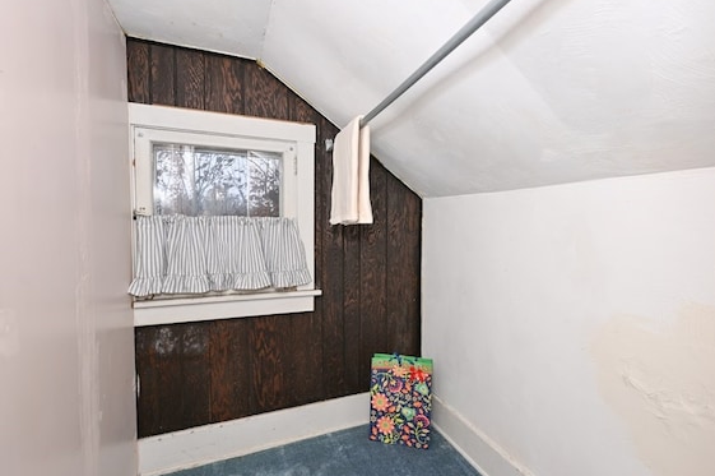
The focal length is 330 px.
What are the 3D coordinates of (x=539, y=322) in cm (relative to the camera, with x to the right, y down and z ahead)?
(73, 34, 130)

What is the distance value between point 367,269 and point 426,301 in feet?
1.44

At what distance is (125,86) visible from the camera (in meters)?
1.50

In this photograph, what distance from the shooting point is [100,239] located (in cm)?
115

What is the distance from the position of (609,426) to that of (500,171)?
3.18ft

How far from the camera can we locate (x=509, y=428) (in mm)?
1449

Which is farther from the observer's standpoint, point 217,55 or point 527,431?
point 217,55

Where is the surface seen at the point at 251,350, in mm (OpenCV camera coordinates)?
(-566, 604, 1798)

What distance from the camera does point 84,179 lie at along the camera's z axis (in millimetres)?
1050

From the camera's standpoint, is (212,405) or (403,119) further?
(212,405)

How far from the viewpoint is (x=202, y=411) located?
1.71 meters

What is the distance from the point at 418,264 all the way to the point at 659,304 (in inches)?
51.7

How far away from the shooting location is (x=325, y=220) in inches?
75.0

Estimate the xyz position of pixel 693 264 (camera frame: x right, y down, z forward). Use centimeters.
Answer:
(88, 7, 84)

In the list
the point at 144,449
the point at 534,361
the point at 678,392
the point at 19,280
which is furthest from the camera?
the point at 144,449

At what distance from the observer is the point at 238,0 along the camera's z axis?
51.0 inches

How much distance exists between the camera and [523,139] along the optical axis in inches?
44.2

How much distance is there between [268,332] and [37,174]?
1.25 meters

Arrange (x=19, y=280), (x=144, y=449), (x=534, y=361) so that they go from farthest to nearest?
(x=144, y=449) > (x=534, y=361) > (x=19, y=280)

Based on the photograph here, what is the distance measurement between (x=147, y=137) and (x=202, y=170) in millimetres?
266

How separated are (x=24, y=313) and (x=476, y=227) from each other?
1608 millimetres

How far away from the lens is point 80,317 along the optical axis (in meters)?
1.00

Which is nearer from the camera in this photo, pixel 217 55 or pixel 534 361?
pixel 534 361
